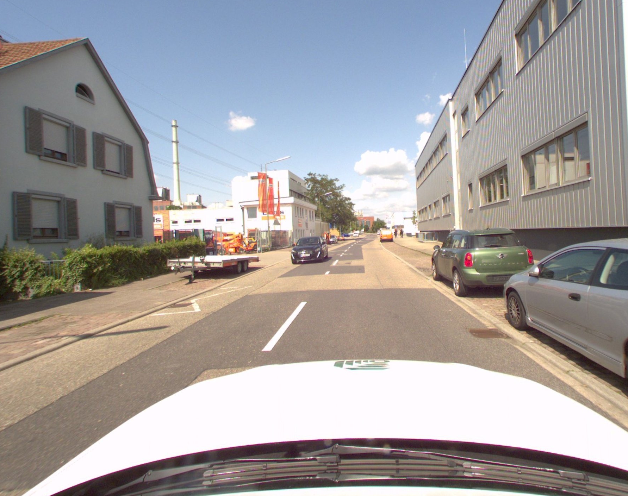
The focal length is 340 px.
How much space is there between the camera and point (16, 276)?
39.9 feet

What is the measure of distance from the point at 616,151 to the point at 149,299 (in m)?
12.3

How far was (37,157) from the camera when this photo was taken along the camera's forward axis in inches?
551

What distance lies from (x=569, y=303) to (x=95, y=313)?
8953mm

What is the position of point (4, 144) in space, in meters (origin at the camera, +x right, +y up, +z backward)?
(-10.24, 3.49, -12.78)

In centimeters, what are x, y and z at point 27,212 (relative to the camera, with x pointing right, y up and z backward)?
(-999, 130, -1349)

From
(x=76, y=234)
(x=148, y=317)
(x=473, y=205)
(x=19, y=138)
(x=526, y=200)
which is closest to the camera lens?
(x=148, y=317)

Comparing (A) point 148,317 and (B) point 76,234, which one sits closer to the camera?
(A) point 148,317

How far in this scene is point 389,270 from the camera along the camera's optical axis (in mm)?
13231

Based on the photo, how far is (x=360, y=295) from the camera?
816cm

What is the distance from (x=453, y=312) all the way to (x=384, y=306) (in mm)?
1371

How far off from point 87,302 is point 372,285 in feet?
24.4

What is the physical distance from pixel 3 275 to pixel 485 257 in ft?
47.0

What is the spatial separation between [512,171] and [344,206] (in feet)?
199

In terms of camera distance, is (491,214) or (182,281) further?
(491,214)

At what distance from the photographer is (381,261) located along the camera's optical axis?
59.8ft

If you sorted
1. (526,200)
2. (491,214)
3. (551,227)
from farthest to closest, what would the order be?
(491,214), (526,200), (551,227)

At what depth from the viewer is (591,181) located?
827cm

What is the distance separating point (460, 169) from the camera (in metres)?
22.8

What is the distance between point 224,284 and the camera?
12.6 m

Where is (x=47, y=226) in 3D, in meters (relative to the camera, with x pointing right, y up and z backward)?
(-10.03, 0.85, -14.47)

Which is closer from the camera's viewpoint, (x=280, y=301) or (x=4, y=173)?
(x=280, y=301)

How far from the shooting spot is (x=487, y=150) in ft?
54.4
